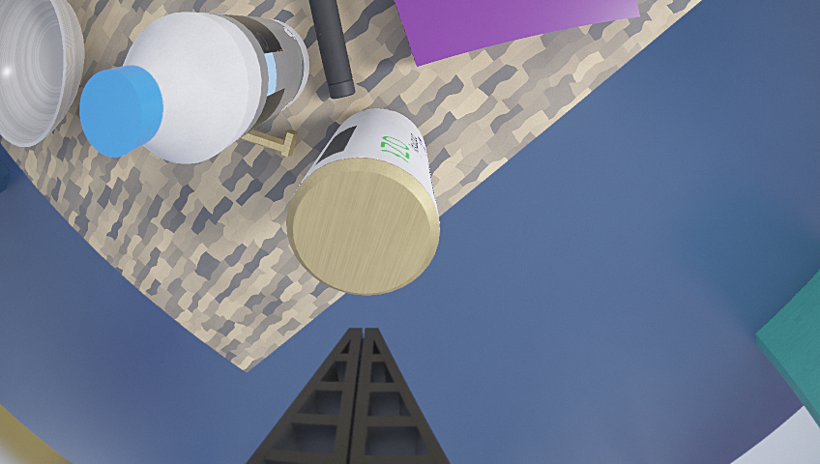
**Question:** Is the bowl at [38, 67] beyond where the jaws end up after a 14 cm advance along their pointing direction?
**Answer:** Yes.

**Question:** does the can fall within 10 cm of gripper tips
**Answer:** Yes.

**Question:** how far forward along the gripper's pointing direction is the marker relative to the finger tips
**Answer:** The axial distance from the jaws to the marker is 16.9 cm.

**Question:** What is the hex key's position relative to the fingertips, in the tool frame?
**Answer:** Your fingertips get to the hex key if you move the hand 7.8 cm to the left, 1.3 cm up and 18.0 cm forward.

**Question:** What's the move from fingertips to the bottle, per gripper axis?
**Answer:** The end effector reaches the bottle with its fingertips after moving 6.5 cm to the left, 6.4 cm up and 5.7 cm forward.

**Question:** How far in front of the tool tip does the point at [471, 109] sit along the gripper's axis, ignoring sideways offset?
**Answer:** The forward distance from the fingertips along the approach axis to the point at [471, 109] is 18.6 cm.

